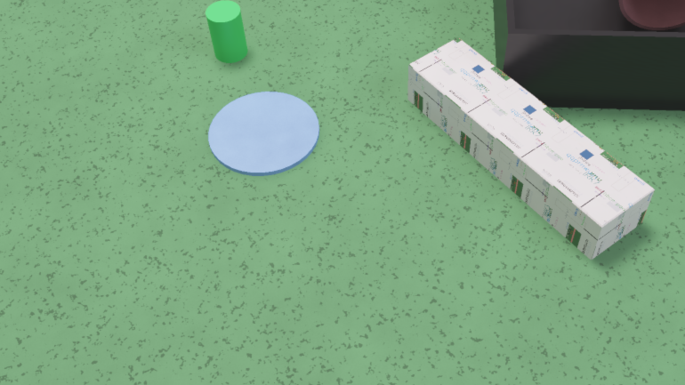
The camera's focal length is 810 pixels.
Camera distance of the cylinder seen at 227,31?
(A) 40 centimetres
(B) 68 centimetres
B
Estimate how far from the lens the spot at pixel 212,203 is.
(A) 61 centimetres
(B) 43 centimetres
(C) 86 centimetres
A
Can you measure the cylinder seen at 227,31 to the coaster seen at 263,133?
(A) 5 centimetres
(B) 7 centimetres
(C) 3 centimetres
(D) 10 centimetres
D
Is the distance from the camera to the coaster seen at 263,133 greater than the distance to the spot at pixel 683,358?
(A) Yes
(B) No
A
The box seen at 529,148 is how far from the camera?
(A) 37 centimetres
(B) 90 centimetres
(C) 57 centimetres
C
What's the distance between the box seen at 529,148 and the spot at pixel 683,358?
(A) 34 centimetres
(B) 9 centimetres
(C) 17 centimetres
C
